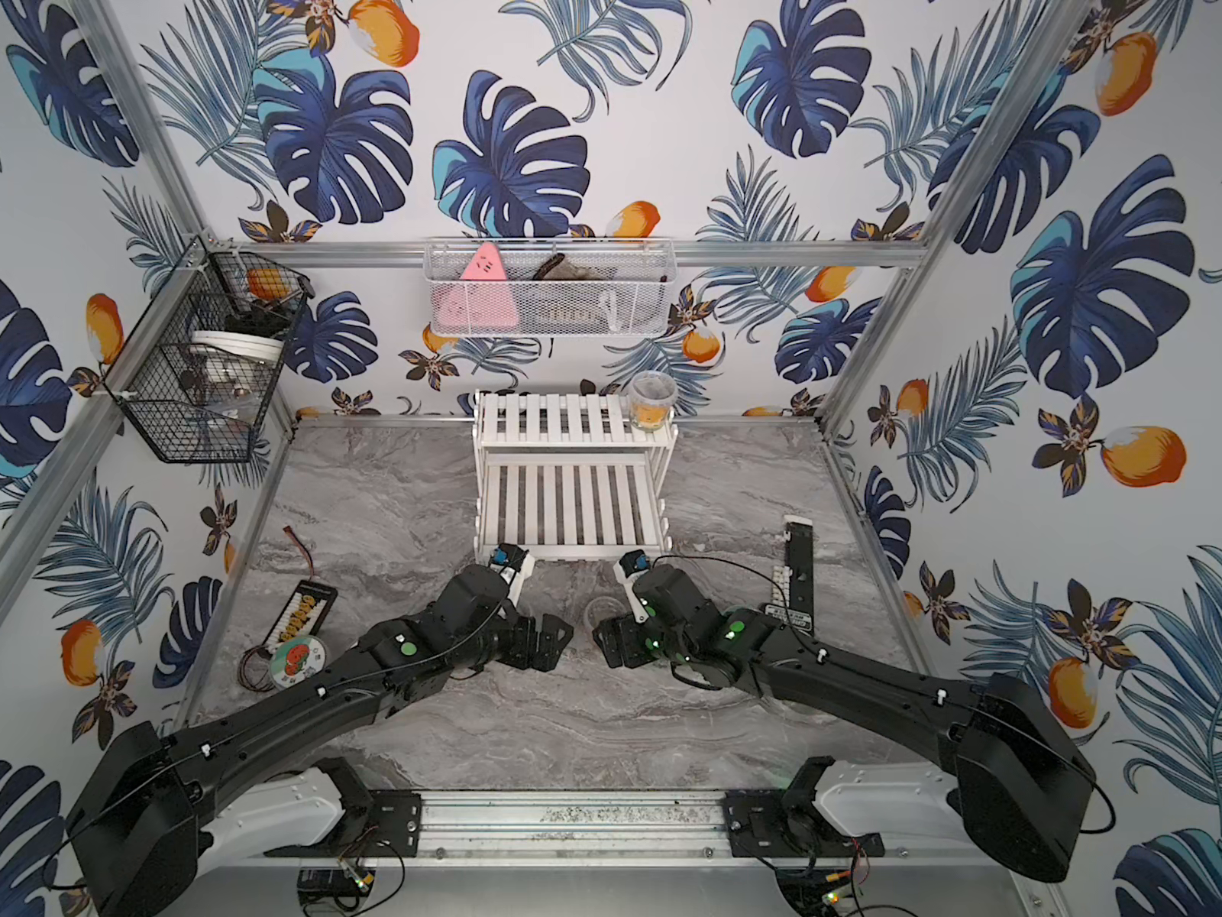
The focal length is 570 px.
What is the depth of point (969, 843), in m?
0.465
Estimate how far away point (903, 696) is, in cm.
48.2
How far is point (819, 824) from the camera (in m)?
0.647
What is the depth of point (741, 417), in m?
1.288
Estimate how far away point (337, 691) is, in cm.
51.2
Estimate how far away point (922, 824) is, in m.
0.530
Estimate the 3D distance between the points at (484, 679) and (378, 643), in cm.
35.4
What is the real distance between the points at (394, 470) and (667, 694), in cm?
66.5
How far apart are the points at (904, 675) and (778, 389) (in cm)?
83.7
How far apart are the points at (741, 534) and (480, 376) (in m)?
0.607
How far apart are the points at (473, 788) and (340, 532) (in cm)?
50.9
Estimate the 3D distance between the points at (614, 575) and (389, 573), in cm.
41.7
